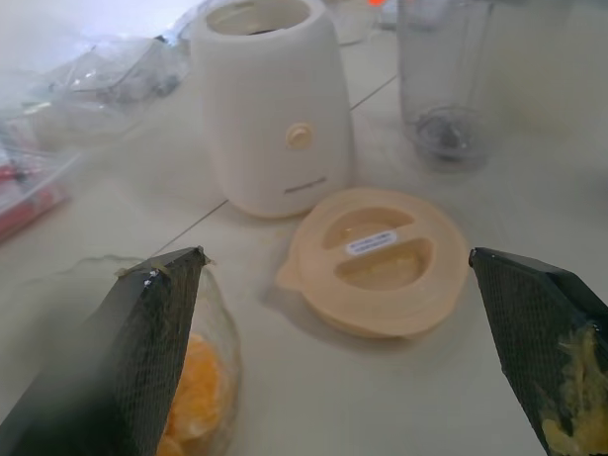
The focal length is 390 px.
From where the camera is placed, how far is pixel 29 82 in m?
0.482

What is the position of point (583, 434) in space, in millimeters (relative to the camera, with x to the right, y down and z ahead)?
(44, 33, 61)

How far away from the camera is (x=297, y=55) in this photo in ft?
0.871

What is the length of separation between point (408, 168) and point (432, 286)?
0.508 ft

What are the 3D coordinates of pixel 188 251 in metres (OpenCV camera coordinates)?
(-0.027, 0.005, 0.090)

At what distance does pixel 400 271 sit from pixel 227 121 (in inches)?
6.60

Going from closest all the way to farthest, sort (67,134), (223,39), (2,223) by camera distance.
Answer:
(223,39) → (2,223) → (67,134)

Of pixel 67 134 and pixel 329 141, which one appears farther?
pixel 67 134

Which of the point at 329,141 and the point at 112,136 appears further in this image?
the point at 112,136

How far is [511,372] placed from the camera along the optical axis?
0.268 feet

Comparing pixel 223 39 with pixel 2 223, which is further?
pixel 2 223

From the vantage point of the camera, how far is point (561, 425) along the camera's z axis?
6.6 cm

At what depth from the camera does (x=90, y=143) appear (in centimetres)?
46.5

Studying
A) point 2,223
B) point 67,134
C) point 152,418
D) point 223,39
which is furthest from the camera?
point 67,134

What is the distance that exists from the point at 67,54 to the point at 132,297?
0.595m

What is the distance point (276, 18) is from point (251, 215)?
163 mm

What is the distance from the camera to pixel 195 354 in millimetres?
226

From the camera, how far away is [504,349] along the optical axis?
8.4 cm

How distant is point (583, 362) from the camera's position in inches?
2.40

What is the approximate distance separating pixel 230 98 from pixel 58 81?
0.348m

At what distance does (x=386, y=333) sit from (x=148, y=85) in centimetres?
47.2

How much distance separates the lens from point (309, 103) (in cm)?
28.8

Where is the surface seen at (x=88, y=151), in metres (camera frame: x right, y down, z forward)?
(-0.254, -0.090, 0.455)
